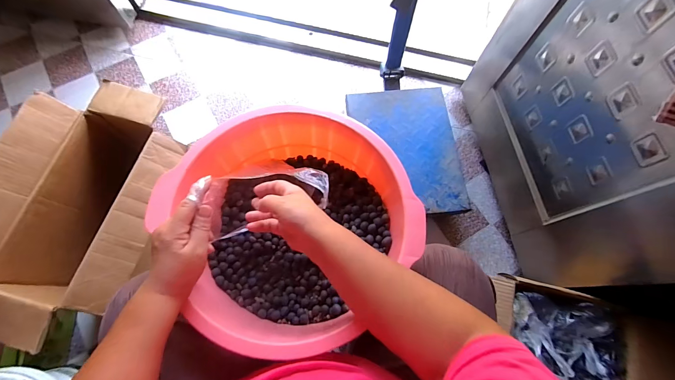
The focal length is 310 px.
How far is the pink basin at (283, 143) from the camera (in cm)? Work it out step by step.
Opposite edges: (145, 227), (426, 227)
True size ≈ 46.0 cm
Apparent size = 426 - 145 = 281 px
Depth = focal length * true size / apparent size = 310 * 46.0 / 281 = 50.7 cm
